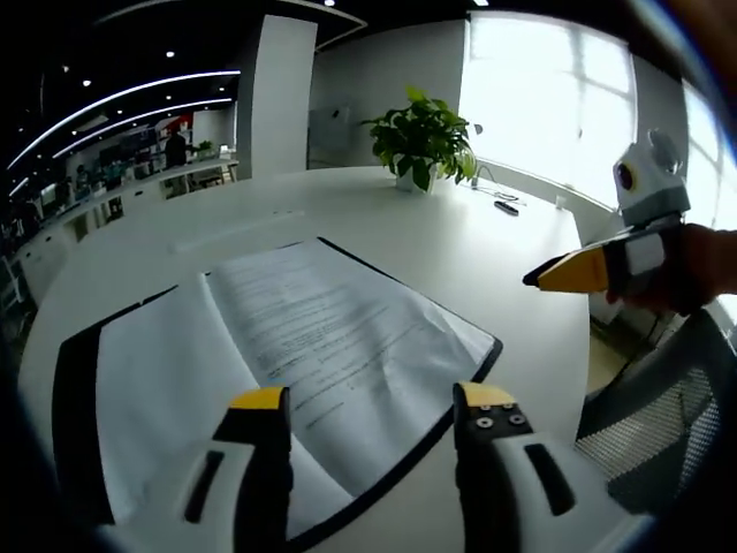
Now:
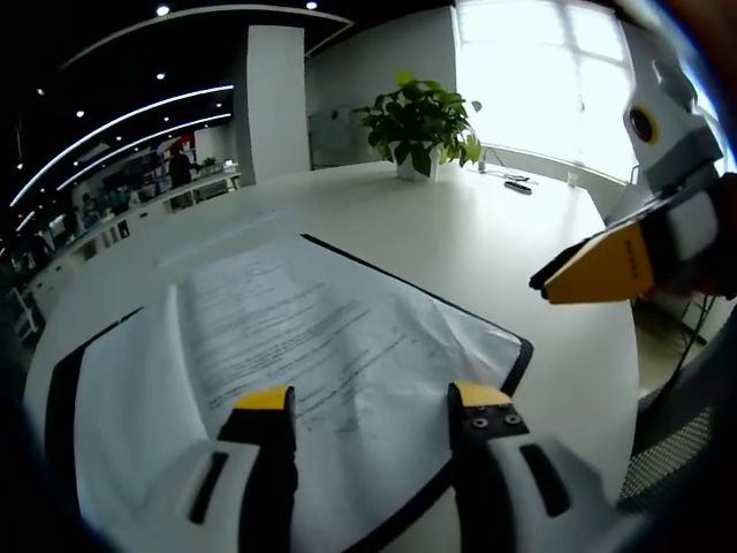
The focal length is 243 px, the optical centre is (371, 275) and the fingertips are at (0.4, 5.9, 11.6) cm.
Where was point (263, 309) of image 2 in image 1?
[299, 301]
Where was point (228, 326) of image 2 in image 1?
[272, 313]
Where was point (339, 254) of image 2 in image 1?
[353, 259]
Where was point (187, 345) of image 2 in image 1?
[233, 329]
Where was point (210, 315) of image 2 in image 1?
[251, 303]
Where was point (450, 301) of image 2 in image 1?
[444, 305]
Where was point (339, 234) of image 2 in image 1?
[350, 240]
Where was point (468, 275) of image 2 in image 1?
[456, 284]
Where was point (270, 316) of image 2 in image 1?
[306, 307]
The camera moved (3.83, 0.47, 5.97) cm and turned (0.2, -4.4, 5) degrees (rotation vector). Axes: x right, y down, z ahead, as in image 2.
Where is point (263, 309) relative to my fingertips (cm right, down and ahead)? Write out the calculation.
In image 1: (299, 301)
Lens distortion: too large to triangulate
Depth: about 18.5 cm
Right of the camera: about -8.9 cm
Down from the camera: about 2.8 cm
Offset = (right, down, depth) - fingertips = (-8.9, 2.8, 18.5) - (0.4, 5.9, 11.6) = (-9.3, -3.1, 6.9) cm
Between the fingers? no
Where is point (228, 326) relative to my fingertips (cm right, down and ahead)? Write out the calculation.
In image 1: (272, 313)
Lens distortion: too large to triangulate
Depth: about 16.5 cm
Right of the camera: about -11.3 cm
Down from the camera: about 4.0 cm
Offset = (right, down, depth) - fingertips = (-11.3, 4.0, 16.5) - (0.4, 5.9, 11.6) = (-11.7, -1.9, 4.9) cm
Between the fingers? no
